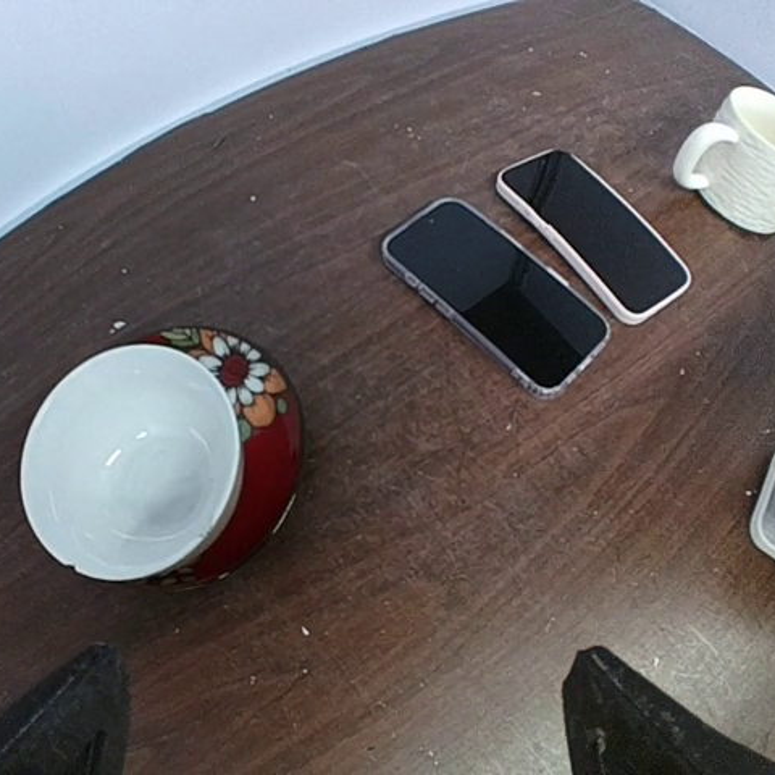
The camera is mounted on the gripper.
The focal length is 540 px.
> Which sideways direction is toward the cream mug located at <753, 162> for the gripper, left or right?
Right
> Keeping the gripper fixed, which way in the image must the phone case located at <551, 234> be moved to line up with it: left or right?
Left
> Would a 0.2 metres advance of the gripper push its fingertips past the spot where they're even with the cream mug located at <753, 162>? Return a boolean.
False
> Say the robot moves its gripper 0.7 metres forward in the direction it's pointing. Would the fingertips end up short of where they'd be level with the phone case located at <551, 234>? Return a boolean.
False
